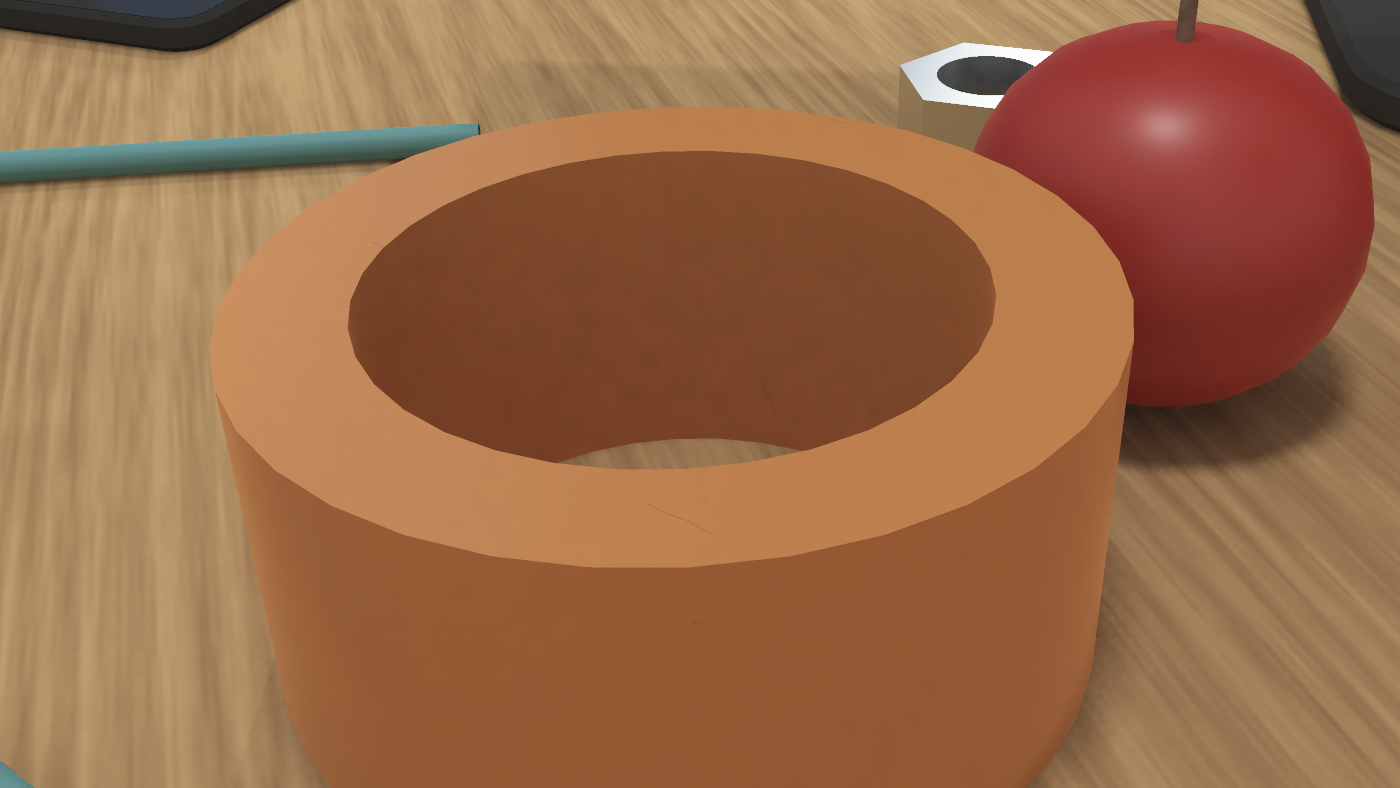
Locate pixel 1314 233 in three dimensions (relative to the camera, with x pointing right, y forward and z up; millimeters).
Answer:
(84, 224, 22)

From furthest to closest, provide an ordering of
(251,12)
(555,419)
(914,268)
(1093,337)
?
1. (251,12)
2. (555,419)
3. (914,268)
4. (1093,337)

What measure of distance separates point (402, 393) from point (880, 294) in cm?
6.6

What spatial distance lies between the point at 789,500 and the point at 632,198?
83 mm

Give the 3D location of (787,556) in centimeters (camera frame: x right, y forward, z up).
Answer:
(0.8, 15.1, -1.5)

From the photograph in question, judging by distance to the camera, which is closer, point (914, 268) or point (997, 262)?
point (997, 262)

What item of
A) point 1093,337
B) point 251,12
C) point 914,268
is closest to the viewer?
point 1093,337

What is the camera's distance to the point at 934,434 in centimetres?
16.7

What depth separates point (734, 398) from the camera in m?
0.248

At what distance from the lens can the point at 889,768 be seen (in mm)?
170

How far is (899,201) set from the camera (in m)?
0.215

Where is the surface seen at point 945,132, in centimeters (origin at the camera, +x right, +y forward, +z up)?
(4.8, 32.0, 5.1)

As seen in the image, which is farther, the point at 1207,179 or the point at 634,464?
the point at 634,464

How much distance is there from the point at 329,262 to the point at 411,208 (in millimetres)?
16

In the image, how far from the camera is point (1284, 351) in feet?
0.767

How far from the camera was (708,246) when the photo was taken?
23.4 centimetres

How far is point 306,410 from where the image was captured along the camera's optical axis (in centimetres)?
17.4

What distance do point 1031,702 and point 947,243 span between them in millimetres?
60

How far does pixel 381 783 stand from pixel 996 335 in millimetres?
84

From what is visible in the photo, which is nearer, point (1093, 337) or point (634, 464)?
point (1093, 337)

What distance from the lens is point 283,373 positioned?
0.593ft

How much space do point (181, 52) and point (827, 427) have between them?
0.231 metres

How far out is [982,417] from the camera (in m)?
0.169
